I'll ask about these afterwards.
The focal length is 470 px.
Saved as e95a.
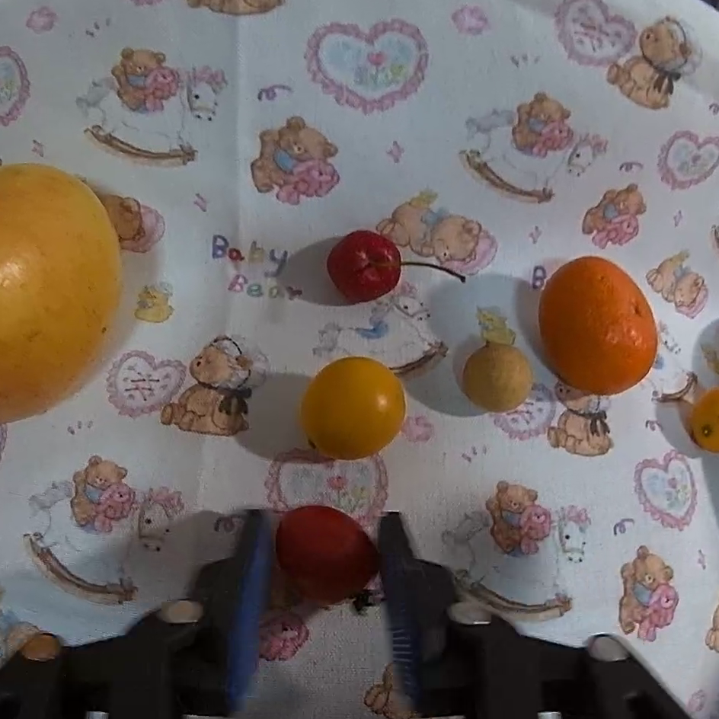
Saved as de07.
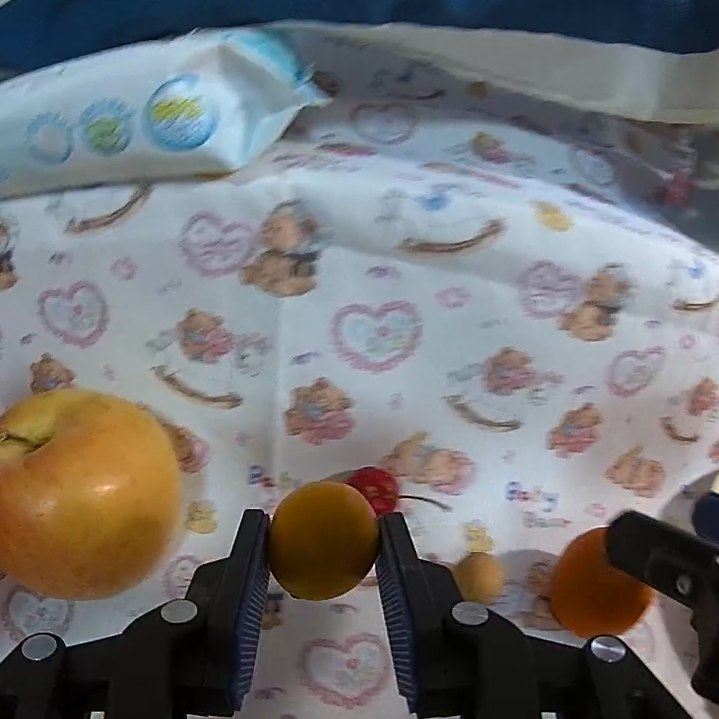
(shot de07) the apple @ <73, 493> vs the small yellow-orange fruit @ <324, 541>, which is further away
the apple

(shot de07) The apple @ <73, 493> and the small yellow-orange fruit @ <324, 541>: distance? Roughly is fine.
9 cm

